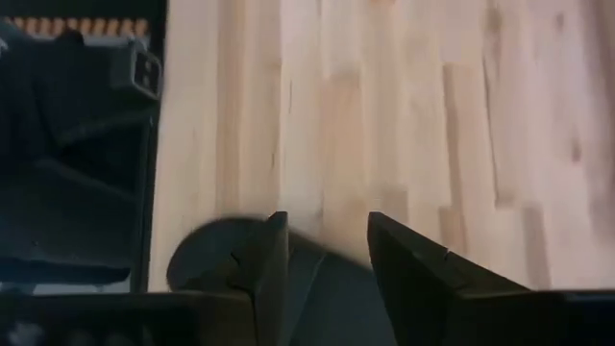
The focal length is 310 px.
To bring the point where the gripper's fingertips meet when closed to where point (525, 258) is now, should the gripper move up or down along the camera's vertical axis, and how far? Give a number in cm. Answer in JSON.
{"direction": "down", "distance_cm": 6.8}

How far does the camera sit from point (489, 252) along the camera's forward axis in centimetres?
30.8

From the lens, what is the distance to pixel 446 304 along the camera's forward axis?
60 millimetres

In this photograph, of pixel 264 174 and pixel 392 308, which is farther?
pixel 264 174

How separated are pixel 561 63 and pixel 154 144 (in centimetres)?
45.0

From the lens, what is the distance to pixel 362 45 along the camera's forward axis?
34.9 centimetres

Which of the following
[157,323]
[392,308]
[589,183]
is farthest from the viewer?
[589,183]

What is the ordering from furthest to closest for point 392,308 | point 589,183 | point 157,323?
point 589,183 → point 392,308 → point 157,323

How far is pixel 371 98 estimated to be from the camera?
34.0 centimetres

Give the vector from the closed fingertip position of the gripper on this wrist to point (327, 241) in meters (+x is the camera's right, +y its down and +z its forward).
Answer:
(0.012, 0.055, 0.213)

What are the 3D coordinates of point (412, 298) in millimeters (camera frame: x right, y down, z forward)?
(25, 30, 74)

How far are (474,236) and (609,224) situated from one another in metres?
0.128

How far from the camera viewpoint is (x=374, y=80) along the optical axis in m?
0.342

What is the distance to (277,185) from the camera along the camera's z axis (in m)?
0.335

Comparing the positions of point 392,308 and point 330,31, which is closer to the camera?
point 392,308

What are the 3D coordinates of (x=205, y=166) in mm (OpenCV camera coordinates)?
(-110, -4, 344)

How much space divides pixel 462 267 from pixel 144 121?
369 millimetres

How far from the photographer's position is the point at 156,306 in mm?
35

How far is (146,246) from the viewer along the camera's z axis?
0.336m

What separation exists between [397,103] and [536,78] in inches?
5.84

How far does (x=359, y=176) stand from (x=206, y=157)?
0.553 ft

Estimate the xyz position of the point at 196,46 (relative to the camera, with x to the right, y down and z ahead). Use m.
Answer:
(-0.128, -0.145, 0.367)

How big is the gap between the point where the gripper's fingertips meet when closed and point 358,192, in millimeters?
222

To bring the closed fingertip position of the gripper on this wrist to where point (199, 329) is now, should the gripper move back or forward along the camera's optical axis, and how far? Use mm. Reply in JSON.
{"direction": "back", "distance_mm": 72}

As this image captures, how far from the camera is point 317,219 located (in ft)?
1.070

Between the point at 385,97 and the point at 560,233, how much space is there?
0.219 m

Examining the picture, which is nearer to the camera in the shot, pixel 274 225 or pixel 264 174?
pixel 274 225
